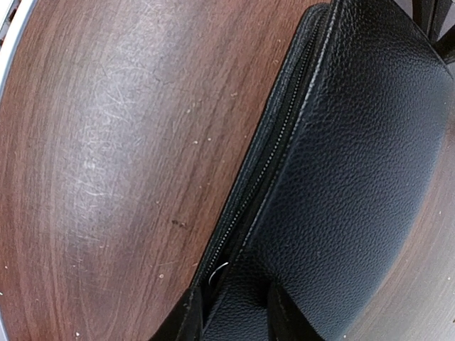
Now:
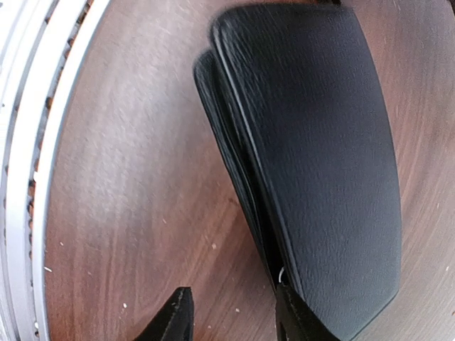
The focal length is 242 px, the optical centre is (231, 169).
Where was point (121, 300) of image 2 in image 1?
[73, 329]
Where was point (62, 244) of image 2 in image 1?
[6, 267]
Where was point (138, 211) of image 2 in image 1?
[71, 234]
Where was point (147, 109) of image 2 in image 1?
[71, 114]
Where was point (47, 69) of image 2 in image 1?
out of view
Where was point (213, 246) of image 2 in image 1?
[160, 275]
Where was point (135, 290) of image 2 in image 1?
[84, 319]
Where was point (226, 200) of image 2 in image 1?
[169, 223]
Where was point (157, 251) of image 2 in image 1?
[98, 280]
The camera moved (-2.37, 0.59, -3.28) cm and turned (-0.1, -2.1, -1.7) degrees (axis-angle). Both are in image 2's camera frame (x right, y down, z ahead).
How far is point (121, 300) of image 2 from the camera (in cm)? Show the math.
Same point in image 1: (73, 329)
Lens distortion: too large to triangulate
Estimated depth: about 15.1 cm
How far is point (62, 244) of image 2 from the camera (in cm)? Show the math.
Same point in image 1: (6, 267)
Lens distortion: too large to triangulate
Estimated depth: about 13.9 cm
